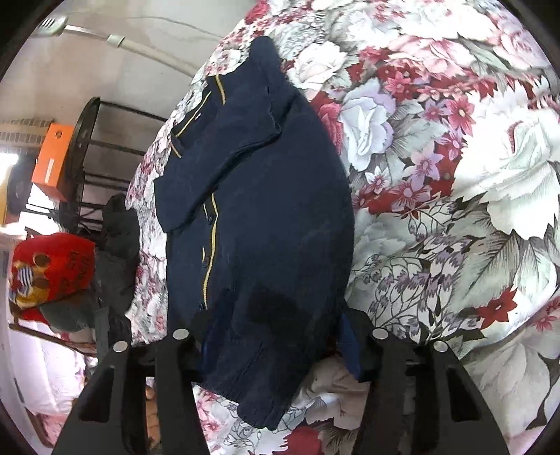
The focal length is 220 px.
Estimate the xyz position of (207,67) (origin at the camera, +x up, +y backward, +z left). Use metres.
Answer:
(0.313, -0.293, 0.143)

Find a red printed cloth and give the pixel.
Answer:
(52, 269)

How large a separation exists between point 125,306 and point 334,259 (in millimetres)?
644

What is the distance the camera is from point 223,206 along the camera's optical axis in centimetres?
19.5

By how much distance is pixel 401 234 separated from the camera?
9.9cm

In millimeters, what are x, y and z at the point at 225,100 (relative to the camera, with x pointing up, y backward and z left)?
(184, -246, 80)

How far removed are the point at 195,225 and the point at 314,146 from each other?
170 mm

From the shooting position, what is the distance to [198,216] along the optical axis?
0.785ft

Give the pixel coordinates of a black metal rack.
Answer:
(84, 146)

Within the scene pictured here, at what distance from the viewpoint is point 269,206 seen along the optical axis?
154mm

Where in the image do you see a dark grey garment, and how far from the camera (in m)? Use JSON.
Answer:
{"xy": [119, 237], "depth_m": 0.454}

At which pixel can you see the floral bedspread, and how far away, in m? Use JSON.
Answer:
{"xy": [455, 175], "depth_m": 0.073}

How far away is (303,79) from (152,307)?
0.49 meters

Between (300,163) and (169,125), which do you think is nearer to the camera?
(300,163)

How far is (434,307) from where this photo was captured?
0.216 ft

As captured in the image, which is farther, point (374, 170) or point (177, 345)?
point (374, 170)

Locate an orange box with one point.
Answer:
(52, 157)

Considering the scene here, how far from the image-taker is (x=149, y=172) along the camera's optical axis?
1.462ft

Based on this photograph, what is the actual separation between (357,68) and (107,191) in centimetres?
127.6

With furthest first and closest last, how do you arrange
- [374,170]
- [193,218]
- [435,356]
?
[193,218] > [374,170] > [435,356]

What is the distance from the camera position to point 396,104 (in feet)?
0.33

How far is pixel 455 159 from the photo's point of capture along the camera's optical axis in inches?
2.79
